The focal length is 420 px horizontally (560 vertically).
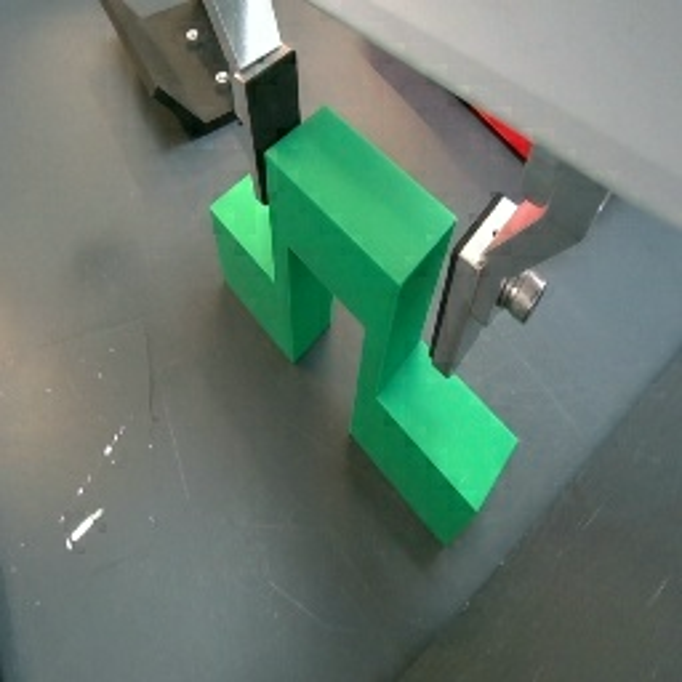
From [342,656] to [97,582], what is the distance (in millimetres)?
108

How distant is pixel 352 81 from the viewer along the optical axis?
0.328 metres

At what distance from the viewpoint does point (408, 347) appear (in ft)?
0.558

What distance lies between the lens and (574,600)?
151 mm

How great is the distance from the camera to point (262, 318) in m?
0.225

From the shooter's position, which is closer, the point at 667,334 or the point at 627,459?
the point at 627,459

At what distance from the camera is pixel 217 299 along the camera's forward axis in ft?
0.784

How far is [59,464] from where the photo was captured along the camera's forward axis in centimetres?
19.7

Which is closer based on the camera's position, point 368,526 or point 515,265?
point 515,265

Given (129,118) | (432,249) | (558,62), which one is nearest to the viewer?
(558,62)

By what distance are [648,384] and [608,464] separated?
0.065 meters

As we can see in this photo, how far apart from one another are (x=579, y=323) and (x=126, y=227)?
0.913 feet

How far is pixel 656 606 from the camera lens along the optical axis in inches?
5.41

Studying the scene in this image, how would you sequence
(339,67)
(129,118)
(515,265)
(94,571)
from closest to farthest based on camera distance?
(515,265) → (94,571) → (129,118) → (339,67)

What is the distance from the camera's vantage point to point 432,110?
0.317m

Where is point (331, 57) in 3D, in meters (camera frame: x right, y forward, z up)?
(-0.001, 0.339, 0.175)

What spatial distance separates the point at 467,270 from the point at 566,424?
147 millimetres

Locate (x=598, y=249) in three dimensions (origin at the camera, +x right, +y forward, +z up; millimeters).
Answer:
(172, 268, 45)

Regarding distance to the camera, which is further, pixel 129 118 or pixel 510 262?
pixel 129 118

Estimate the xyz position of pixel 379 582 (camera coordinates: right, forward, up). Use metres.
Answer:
(0.020, 0.182, -0.080)

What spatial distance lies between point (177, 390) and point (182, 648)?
0.297ft

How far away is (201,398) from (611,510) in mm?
192

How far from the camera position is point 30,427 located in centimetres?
20.4
